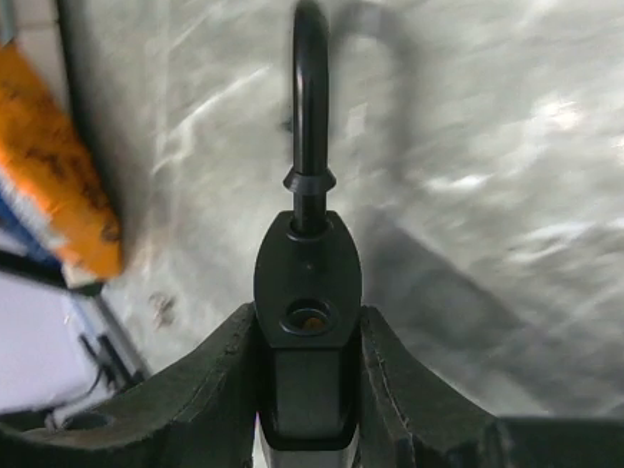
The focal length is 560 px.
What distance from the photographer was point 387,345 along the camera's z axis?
0.361 ft

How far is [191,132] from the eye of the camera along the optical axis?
10.03 inches

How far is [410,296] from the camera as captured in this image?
0.16 meters

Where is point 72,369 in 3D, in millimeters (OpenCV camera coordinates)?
(-362, 206, 854)

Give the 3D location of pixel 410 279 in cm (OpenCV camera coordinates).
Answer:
(2.8, 1.3, 15.8)

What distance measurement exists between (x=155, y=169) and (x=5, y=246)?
0.31 m

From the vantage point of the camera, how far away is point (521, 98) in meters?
0.11

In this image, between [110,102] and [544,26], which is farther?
[110,102]

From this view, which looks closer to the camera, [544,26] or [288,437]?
[544,26]

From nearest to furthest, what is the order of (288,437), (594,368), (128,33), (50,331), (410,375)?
(410,375), (594,368), (288,437), (128,33), (50,331)

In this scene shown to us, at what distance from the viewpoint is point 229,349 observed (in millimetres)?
108

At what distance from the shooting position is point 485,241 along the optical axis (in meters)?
0.13

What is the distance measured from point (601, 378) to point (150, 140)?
25.1 cm

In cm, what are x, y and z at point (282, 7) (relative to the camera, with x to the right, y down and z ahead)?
(-0.9, -6.8, 17.0)

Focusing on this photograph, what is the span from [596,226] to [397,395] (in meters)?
0.05

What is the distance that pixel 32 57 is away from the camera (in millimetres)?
353

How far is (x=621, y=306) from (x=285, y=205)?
0.12 meters

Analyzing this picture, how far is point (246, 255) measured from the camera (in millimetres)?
244

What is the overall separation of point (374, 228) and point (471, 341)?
4.3cm

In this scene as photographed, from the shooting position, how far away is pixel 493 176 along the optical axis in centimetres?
12.4

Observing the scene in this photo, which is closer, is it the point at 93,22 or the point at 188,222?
the point at 188,222

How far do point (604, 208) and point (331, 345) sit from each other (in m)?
0.06

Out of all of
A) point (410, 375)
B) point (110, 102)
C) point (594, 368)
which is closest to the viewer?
point (410, 375)
